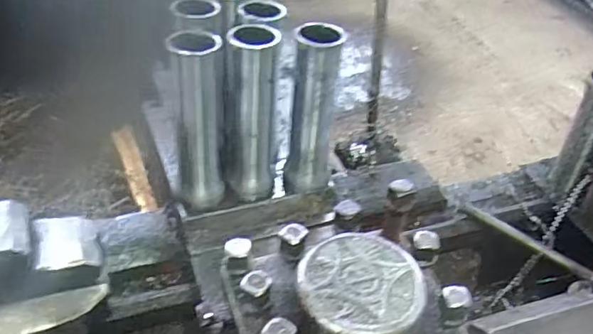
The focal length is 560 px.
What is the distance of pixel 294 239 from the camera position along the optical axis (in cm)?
40.5

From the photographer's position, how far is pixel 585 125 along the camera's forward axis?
0.72 meters

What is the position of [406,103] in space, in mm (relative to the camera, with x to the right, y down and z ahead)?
(472, -273, 2383)

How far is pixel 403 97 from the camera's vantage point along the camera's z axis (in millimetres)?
2406

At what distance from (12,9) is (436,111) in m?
1.82

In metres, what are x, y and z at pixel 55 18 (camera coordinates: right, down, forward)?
(-1.037, -0.642, 2.392)

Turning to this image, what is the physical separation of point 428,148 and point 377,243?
1.85m

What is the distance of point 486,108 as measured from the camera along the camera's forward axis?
92.99 inches

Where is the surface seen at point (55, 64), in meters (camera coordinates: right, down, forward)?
(-1.061, -0.452, 2.440)

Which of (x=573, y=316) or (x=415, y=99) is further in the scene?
(x=415, y=99)

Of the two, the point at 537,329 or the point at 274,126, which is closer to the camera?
the point at 537,329

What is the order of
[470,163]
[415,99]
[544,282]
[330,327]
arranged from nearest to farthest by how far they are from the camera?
1. [330,327]
2. [544,282]
3. [470,163]
4. [415,99]

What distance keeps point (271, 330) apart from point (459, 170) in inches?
76.34

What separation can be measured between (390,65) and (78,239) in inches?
84.57

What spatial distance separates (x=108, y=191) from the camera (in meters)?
1.80

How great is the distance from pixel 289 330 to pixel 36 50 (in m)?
2.41

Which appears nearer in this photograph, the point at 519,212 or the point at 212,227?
the point at 212,227

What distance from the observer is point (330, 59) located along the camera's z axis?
561 millimetres

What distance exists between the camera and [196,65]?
527 mm

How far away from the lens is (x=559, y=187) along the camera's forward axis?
77.9 cm

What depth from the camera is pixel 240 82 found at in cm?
55.4

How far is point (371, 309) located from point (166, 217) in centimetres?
38.6

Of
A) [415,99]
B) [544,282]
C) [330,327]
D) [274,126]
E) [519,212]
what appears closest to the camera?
[330,327]
